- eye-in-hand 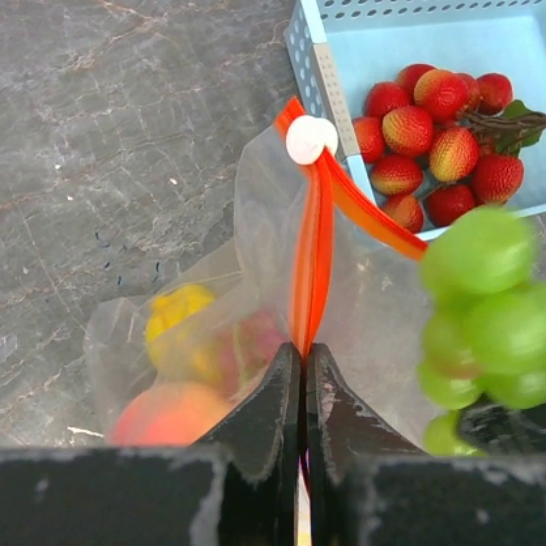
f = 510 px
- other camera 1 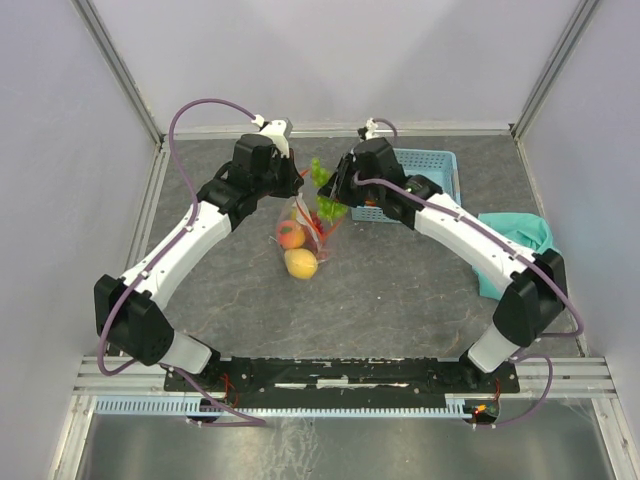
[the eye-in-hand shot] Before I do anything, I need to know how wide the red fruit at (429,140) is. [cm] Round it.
4 cm, roughly.
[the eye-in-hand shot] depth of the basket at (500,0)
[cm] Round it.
Its depth is about 46 cm.
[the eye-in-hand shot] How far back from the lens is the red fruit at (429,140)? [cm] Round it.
The red fruit at (429,140) sits about 38 cm away.
